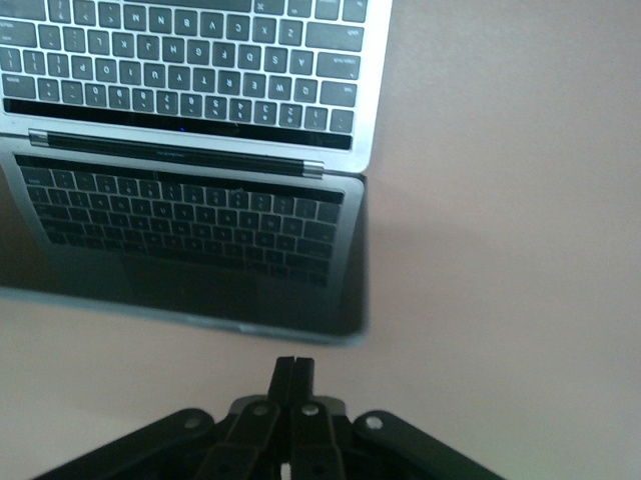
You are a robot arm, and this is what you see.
What depth would a depth sensor at the camera report for the spot at pixel (522, 408) in cm? Answer in JSON.
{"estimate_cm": 34.3}

how much further is the spot at pixel (257, 40) than the spot at pixel (184, 424) from the cam
[cm] Answer in JSON.
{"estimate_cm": 16.7}

How far from the camera would you say the spot at pixel (174, 125) is in cm? Answer in JSON.
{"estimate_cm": 29.5}

What's the depth to the spot at pixel (310, 167) in cm? Answer in JSON.
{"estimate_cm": 29.5}

Compute the depth of the spot at pixel (343, 60) in camera coordinates. [cm] Answer in JSON.
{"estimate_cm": 27.3}

Kindly provide the distance between the spot at pixel (343, 60) and the spot at pixel (310, 167). [cm] Answer in JSON.
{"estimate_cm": 7.9}

Give me the depth of the spot at pixel (592, 123). [cm] Answer in JSON.
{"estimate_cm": 27.8}

